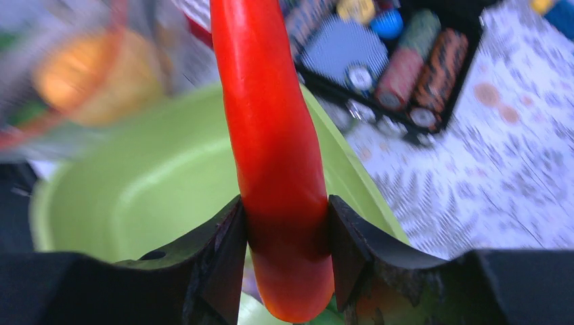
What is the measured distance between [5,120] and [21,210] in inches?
6.81

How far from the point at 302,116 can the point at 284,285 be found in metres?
0.08

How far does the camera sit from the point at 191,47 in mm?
396

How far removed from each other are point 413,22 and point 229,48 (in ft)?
1.21

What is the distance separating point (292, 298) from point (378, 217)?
0.517ft

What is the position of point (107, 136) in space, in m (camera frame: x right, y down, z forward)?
(-0.177, -0.029, 0.282)

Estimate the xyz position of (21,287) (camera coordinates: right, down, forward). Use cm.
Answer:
(-2.9, 1.3, 3.2)

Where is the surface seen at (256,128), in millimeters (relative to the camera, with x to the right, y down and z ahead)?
(-12, -14, 110)

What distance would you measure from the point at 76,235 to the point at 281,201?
26.4 centimetres

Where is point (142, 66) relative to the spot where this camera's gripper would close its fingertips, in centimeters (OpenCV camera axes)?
(-10.8, -9.2, 6.6)

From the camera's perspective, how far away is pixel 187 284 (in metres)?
0.06

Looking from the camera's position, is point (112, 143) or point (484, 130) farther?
point (484, 130)

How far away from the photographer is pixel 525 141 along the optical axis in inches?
15.33

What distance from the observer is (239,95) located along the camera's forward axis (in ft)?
0.36

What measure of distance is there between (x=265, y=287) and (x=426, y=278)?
110 mm

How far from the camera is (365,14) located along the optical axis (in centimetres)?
39.9

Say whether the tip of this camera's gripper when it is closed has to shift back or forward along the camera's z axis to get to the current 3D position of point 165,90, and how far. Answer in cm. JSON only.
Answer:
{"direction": "forward", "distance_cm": 10.9}

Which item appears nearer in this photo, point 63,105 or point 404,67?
point 63,105

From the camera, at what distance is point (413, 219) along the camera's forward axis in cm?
35.0

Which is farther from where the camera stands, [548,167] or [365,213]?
[548,167]

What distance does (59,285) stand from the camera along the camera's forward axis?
0.03 meters

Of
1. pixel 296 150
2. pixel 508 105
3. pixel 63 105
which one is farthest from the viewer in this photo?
pixel 508 105

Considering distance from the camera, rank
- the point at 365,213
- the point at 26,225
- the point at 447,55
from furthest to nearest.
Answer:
1. the point at 447,55
2. the point at 26,225
3. the point at 365,213

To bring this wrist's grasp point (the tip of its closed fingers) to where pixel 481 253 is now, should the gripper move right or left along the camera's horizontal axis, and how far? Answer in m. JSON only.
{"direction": "right", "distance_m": 0.023}

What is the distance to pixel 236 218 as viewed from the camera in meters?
0.11

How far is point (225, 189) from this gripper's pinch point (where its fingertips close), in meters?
0.21

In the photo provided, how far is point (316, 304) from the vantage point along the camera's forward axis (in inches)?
5.59
